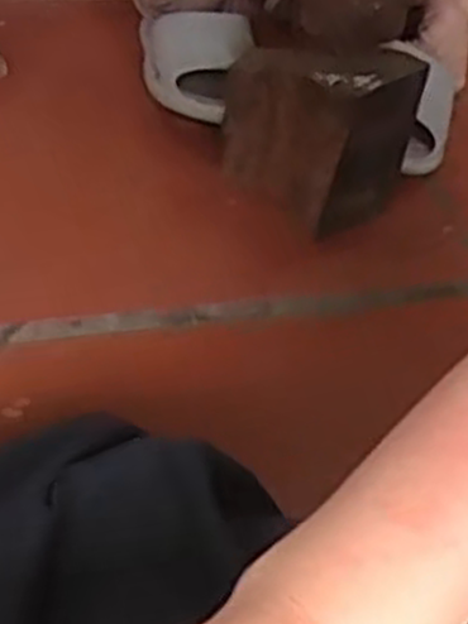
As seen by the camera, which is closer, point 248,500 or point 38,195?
point 248,500

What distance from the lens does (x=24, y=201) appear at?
2.652 ft

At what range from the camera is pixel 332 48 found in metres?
0.772

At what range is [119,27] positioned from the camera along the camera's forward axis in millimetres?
979

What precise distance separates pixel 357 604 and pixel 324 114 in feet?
1.763

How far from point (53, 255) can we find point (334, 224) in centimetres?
22.7

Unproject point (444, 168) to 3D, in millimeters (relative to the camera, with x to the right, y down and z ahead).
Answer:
(187, -128, 893)

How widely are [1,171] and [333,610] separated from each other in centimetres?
62.5

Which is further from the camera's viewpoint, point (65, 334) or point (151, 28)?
point (151, 28)

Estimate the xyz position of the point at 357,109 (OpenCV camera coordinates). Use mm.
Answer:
(92, -152, 744)

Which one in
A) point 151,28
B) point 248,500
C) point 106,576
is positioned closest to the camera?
point 106,576

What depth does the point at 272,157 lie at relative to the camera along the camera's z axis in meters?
0.817

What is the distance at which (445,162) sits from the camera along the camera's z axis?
0.898 meters

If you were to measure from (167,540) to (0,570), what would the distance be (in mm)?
68

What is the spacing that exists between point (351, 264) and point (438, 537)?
53.0cm

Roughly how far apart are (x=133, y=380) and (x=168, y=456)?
265mm

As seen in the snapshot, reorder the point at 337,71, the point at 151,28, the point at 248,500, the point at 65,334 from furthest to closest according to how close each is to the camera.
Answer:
the point at 151,28 > the point at 337,71 > the point at 65,334 > the point at 248,500

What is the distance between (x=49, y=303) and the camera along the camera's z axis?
29.68 inches

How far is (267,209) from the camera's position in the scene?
0.849m

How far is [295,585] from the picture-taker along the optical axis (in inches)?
11.06

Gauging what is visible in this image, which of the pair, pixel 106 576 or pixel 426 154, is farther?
pixel 426 154

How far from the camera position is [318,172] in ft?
2.596

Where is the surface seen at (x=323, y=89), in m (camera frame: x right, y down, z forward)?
(0.067, -0.168, 0.751)
